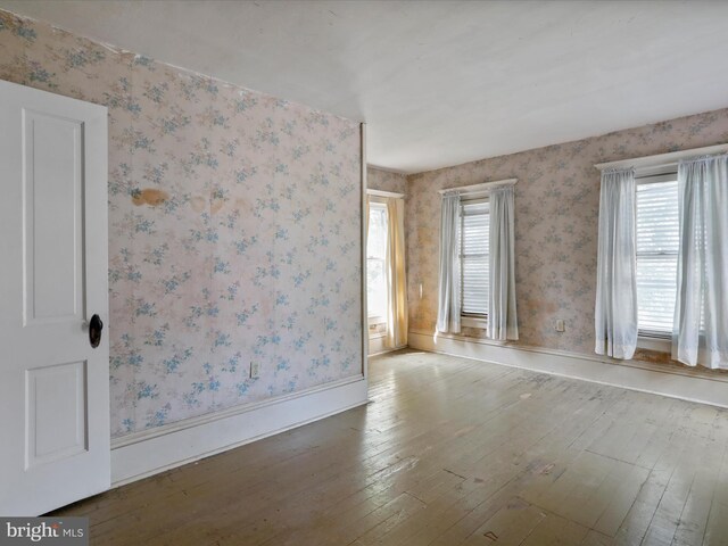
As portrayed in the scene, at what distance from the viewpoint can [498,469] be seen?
2.45 metres

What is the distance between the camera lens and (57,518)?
1970 millimetres

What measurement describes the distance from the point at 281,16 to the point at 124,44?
3.17 ft

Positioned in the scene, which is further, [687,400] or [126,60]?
[687,400]

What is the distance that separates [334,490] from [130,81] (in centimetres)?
264

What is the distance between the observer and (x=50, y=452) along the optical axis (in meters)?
1.98

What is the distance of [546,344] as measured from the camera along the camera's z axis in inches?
181

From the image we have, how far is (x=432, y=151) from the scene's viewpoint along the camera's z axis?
4734 millimetres

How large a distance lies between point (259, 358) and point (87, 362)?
1112 millimetres

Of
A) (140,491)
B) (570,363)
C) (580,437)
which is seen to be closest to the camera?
(140,491)

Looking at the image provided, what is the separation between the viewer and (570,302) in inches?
173

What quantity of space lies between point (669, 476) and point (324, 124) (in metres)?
3.41

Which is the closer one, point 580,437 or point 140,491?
point 140,491

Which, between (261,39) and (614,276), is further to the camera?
(614,276)

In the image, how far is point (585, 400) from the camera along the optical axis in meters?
3.66

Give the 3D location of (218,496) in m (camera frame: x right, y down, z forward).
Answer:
(-0.79, 1.21, 2.19)

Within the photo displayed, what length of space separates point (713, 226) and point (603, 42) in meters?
2.12

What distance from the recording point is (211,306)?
8.86ft

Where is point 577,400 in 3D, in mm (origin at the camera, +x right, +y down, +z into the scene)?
(1937, 1162, 3664)

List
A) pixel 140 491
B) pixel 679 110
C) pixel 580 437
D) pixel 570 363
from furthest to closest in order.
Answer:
pixel 570 363
pixel 679 110
pixel 580 437
pixel 140 491

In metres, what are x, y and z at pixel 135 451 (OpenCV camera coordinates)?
(-1.33, 1.04, 2.35)

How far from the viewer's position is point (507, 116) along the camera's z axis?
359 cm

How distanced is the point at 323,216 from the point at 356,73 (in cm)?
115
